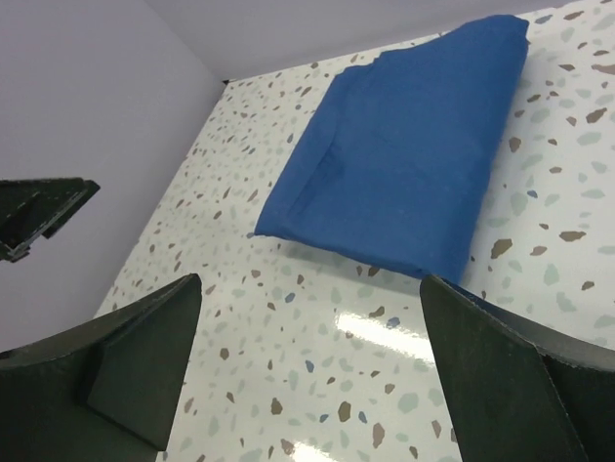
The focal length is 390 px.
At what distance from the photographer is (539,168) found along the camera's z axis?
1.233 feet

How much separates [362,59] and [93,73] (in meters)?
0.523

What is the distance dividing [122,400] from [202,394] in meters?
0.444

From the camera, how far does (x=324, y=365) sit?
409 mm

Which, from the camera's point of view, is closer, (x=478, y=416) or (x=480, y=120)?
(x=478, y=416)

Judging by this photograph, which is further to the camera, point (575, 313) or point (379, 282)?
point (379, 282)

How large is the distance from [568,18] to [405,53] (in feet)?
0.621

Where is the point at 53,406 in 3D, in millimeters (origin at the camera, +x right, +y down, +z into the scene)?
(-44, 30, 66)

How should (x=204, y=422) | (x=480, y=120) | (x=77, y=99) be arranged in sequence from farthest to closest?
(x=77, y=99)
(x=204, y=422)
(x=480, y=120)

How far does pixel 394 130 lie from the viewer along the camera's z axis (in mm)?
422

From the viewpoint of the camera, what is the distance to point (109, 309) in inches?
28.69

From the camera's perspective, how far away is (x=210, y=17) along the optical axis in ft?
2.523

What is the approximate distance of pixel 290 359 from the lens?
437 mm

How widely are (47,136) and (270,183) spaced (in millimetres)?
439

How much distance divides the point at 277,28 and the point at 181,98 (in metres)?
0.302

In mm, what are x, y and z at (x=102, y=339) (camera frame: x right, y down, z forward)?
(-45, 24, 84)

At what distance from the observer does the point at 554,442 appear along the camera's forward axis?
0.222 feet

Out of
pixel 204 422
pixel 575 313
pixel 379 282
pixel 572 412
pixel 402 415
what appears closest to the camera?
pixel 572 412

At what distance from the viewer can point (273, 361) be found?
0.450 m

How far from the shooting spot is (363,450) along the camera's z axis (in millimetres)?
343

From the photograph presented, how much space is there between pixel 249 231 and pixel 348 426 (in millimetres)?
324

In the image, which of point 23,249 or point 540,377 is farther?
point 23,249

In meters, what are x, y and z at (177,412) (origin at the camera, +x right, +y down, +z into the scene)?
(-0.171, 0.238, 0.499)
